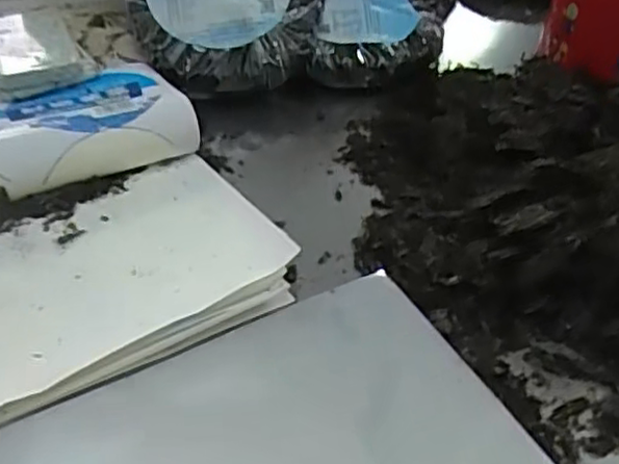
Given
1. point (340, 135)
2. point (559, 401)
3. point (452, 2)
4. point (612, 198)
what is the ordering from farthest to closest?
point (452, 2)
point (340, 135)
point (612, 198)
point (559, 401)

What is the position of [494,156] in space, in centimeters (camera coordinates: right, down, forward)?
(16.8, -6.9, 65.0)

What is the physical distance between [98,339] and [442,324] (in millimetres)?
243

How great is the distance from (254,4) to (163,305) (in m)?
0.352

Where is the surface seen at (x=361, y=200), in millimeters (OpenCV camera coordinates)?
(46, -29, 640)

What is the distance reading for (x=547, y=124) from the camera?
0.664 metres

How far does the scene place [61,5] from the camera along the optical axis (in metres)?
0.797

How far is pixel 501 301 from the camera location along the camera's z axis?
53.8 cm

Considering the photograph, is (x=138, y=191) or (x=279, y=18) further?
(x=279, y=18)

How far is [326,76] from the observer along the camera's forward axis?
29.36 inches

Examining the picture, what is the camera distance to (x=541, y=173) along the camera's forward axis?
23.59 inches

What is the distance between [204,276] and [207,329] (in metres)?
0.042

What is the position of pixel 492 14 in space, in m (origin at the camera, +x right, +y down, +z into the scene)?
(0.254, -0.303, 0.980)

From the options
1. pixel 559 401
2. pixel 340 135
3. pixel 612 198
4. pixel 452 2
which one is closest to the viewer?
pixel 559 401

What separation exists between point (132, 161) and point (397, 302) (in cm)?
26.7

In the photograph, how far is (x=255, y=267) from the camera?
53.4cm

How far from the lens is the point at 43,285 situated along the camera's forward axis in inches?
21.03

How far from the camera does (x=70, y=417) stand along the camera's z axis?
471 millimetres

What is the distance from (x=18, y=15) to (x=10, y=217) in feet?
0.981

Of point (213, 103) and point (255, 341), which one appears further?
point (213, 103)

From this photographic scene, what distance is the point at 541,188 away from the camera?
583 millimetres

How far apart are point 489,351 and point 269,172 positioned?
0.910ft

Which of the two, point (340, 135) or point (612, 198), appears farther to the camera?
point (340, 135)
